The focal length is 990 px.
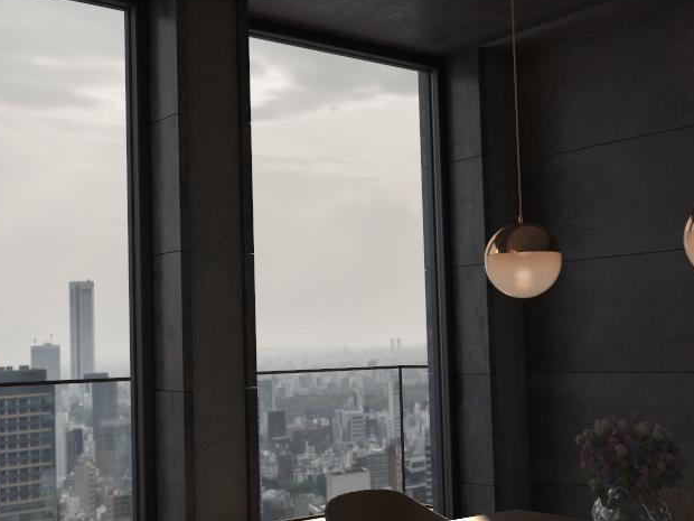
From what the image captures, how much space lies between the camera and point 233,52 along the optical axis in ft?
14.8

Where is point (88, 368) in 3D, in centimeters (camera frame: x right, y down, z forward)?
(-111, 46, 421)

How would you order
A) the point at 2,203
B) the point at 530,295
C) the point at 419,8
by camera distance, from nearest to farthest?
the point at 530,295 → the point at 2,203 → the point at 419,8

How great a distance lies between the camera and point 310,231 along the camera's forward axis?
16.6ft

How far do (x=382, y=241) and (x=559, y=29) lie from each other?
4.74 feet

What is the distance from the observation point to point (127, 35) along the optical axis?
14.7 ft

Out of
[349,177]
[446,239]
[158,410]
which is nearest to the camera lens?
[158,410]

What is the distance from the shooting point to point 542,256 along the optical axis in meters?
3.05

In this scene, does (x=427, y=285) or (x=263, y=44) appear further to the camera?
(x=427, y=285)

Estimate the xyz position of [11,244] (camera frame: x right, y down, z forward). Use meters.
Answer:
(-1.39, -0.06, 4.04)

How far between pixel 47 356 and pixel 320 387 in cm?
147

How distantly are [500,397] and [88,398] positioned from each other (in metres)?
2.34

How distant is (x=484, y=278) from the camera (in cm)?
544

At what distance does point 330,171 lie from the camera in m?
5.17

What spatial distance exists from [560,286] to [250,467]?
2093 mm

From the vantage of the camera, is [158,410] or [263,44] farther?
[263,44]

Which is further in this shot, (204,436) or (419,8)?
(419,8)

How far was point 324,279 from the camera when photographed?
5.08 m

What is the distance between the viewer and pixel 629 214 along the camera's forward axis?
5.14 meters

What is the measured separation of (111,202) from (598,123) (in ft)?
8.52

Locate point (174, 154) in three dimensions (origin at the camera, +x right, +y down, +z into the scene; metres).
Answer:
(-0.75, -0.46, 4.28)

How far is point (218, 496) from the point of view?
426 centimetres

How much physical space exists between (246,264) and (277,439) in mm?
945
